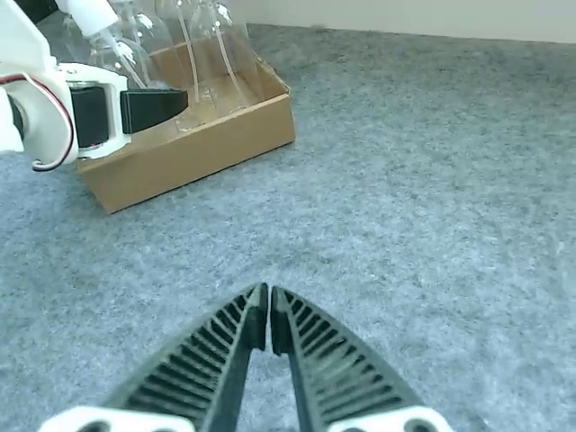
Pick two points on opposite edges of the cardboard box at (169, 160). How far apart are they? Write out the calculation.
Real size ≈ 15.4 cm
Edge pixels: (98, 201), (289, 92)
Apparent size = √((289 - 98)² + (201 - 92)²) = 220 px
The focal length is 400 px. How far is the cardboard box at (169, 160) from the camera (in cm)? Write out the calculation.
Distance = focal length × real size / apparent size = 400 × 15.4 / 220 = 28.0 cm
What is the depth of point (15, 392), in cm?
20.6
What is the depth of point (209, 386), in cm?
8.5
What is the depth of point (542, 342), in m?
0.188
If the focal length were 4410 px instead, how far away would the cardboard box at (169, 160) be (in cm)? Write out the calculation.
Distance = focal length × real size / apparent size = 4410 × 15.4 / 220 = 308.7 cm
